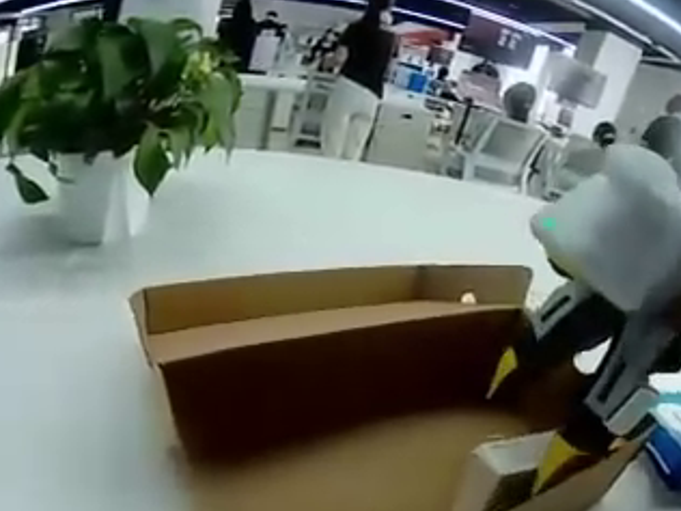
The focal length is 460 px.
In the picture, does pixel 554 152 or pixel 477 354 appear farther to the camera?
pixel 554 152

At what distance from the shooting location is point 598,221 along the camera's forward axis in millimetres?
191

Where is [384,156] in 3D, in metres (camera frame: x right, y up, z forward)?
(0.273, 0.686, 3.107)

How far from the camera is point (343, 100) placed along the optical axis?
2.72 metres

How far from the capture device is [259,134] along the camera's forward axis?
3.14 metres

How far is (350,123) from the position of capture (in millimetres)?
2784

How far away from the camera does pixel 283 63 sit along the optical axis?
521.2 centimetres

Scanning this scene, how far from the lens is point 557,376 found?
1.049 ft

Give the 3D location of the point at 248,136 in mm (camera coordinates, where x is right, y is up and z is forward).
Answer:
(-684, 844, 3126)

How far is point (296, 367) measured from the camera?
286mm

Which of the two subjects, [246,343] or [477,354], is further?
[477,354]

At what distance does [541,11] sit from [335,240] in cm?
626.4

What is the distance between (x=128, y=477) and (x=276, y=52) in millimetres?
5491

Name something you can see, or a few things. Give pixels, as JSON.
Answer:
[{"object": "potted plant", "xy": [104, 123]}]

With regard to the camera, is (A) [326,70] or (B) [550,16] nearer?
(A) [326,70]

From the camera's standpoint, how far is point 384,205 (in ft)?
2.75

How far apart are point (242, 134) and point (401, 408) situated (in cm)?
303.8

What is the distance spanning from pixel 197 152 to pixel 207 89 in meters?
0.48
